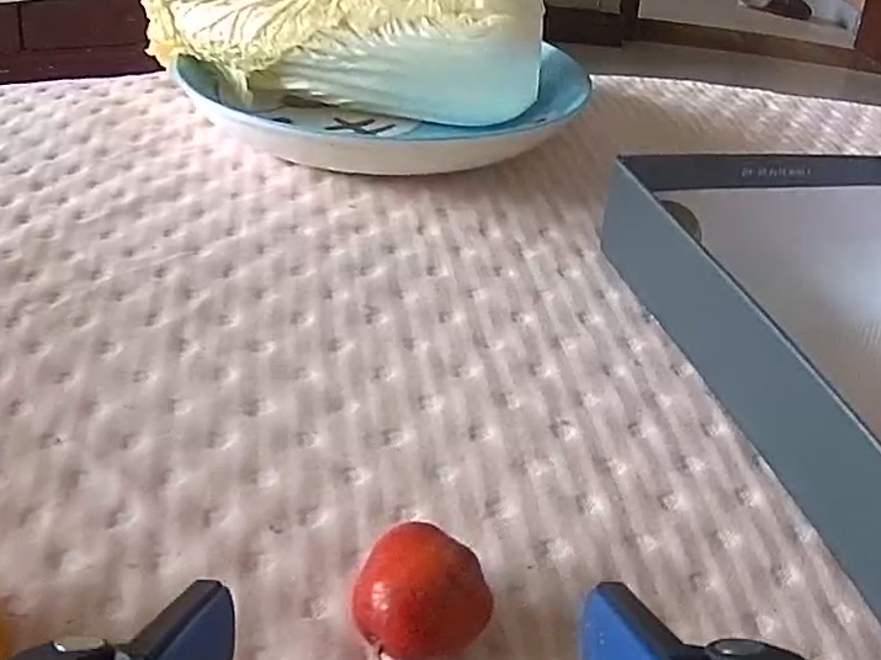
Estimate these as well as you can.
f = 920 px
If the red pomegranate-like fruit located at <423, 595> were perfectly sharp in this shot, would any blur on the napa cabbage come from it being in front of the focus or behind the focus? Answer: behind the focus
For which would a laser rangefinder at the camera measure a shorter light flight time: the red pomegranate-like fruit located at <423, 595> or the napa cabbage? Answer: the red pomegranate-like fruit
